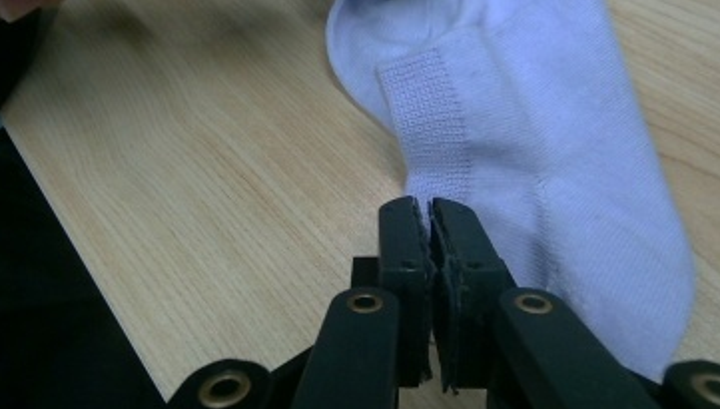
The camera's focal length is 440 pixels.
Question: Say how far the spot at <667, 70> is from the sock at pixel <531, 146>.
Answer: Somewhere around 0.066 m.

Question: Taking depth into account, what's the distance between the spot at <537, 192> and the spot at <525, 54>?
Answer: About 0.044 m.

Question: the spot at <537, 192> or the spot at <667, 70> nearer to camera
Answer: That would be the spot at <537, 192>.

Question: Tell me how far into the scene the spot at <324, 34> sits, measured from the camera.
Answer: I'd estimate 0.154 m.

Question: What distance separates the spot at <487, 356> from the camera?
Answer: 0.074 m from the camera.

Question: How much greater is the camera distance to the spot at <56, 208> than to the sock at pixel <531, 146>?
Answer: My estimate is 0.048 m.

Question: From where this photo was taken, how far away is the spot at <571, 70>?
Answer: Looks like 0.107 m.

